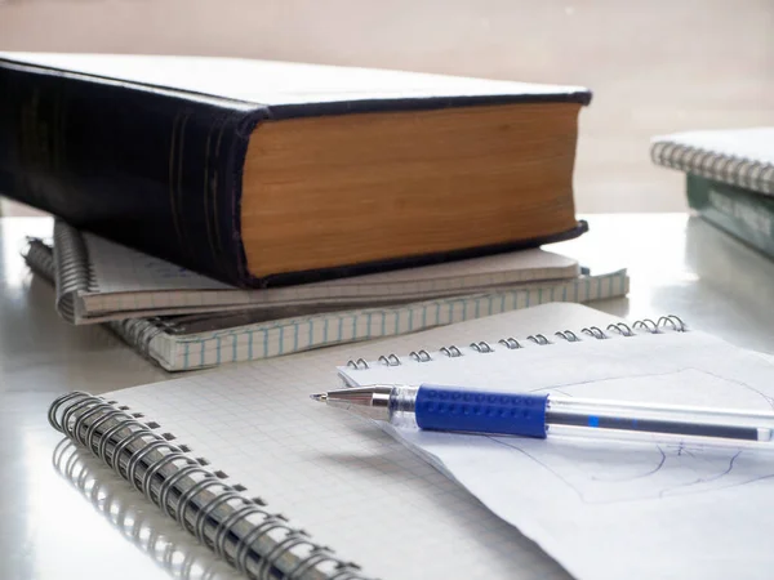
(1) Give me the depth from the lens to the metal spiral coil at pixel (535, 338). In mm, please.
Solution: 574 mm
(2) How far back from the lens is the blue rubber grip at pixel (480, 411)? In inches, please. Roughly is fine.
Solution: 19 in
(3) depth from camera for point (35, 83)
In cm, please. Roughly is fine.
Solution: 73 cm
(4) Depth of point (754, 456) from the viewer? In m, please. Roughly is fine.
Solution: 0.47 m
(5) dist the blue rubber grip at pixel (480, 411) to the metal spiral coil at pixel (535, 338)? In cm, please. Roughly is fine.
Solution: 9 cm
